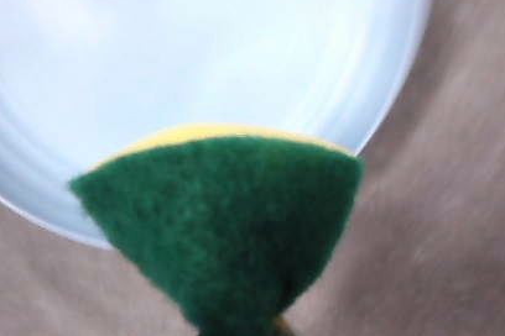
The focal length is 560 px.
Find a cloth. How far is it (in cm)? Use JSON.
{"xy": [224, 227], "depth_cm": 10.3}
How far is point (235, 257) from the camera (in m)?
0.10
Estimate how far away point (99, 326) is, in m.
0.26
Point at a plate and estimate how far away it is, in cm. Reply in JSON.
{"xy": [139, 35], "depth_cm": 28.9}
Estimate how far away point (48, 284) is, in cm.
26.3
